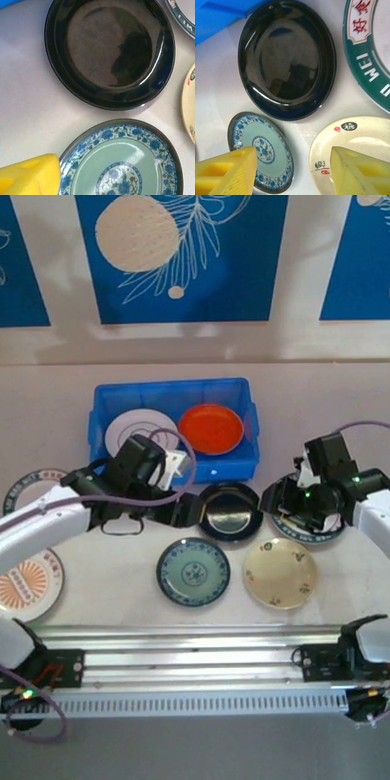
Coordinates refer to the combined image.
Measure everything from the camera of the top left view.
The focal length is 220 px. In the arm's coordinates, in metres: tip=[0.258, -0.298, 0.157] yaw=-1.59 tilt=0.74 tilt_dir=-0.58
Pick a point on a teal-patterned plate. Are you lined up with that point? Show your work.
Teal-patterned plate: pixel (121, 171)
Where the gripper would land if lowered vertically: (74, 140)
Error right in the image ≈ 0.055 m
Error up in the image ≈ -0.037 m
Image right, in the arm's axes = (cos(yaw), sin(yaw)) = (cos(-1.59), sin(-1.59)) = (-0.019, -1.000)
Image up, in the arm's axes = (-sin(yaw), cos(yaw)) = (1.000, -0.019)
Move = error right × image right + error up × image up = 0.055 × (-0.019, -1.000) + (-0.037) × (1.000, -0.019) = (-0.038, -0.054) m
Target = tip + move = (0.258, -0.298) + (-0.038, -0.054) = (0.220, -0.352) m
Distance to move = √((-0.038)² + (-0.054)²) = 0.066 m
Lined up (within 0.02 m)? 0.066 ≥ 0.02, so no
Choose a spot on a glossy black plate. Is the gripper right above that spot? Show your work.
Glossy black plate: pixel (110, 41)
Where the gripper would land if lowered vertically: (74, 140)
Error right in the image ≈ 0.039 m
Error up in the image ≈ 0.106 m
Image right, in the arm's axes = (cos(yaw), sin(yaw)) = (cos(-1.59), sin(-1.59)) = (-0.019, -1.000)
Image up, in the arm's axes = (-sin(yaw), cos(yaw)) = (1.000, -0.019)
Move = error right × image right + error up × image up = 0.039 × (-0.019, -1.000) + 0.106 × (1.000, -0.019) = (0.105, -0.041) m
Target = tip + move = (0.258, -0.298) + (0.105, -0.041) = (0.363, -0.339) m
Distance to move = √(0.105² + (-0.041)²) = 0.113 m
Lined up (within 0.02 m)? 0.113 ≥ 0.02, so no
